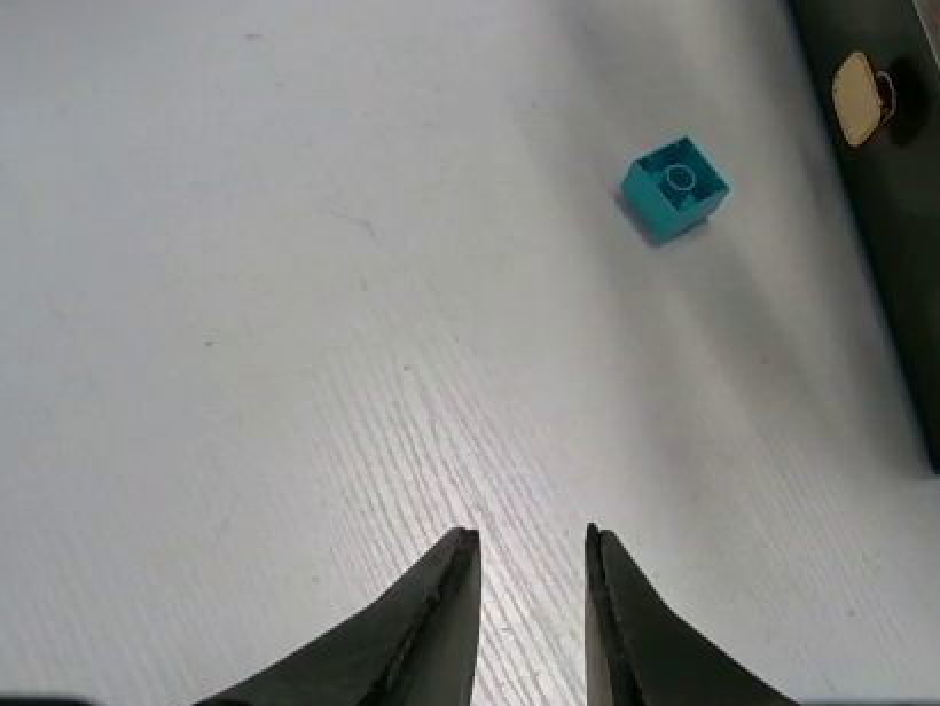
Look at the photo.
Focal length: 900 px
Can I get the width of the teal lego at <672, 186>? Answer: 39 millimeters.
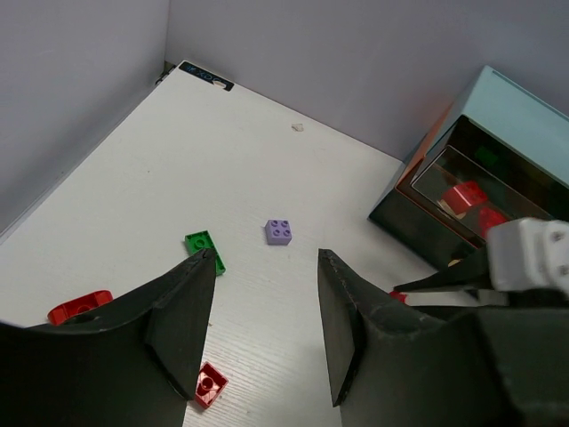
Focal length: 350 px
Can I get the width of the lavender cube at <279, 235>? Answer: 36 millimeters.
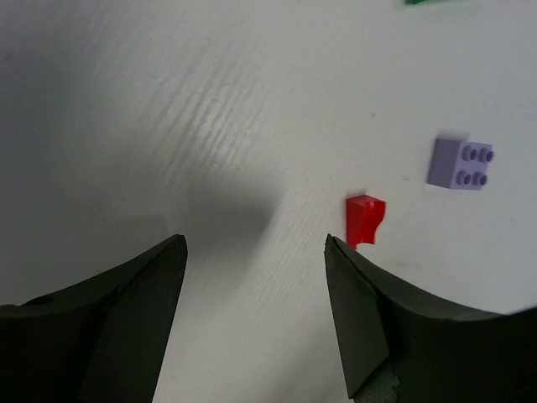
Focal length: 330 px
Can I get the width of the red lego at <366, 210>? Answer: 21 millimeters.
